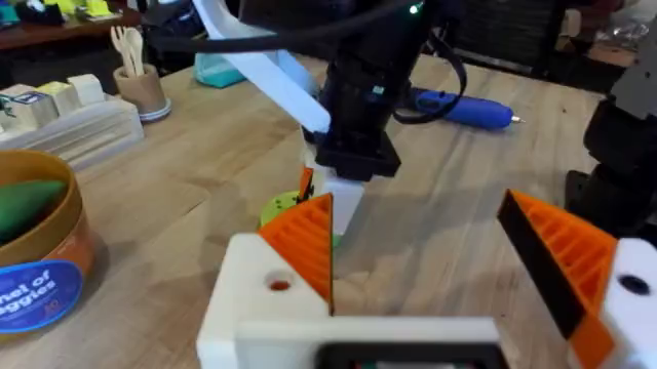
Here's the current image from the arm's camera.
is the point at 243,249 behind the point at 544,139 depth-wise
no
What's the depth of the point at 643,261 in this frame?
11.6 cm
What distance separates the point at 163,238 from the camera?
38.3 cm
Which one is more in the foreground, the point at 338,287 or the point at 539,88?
the point at 338,287
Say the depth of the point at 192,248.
37.4 cm
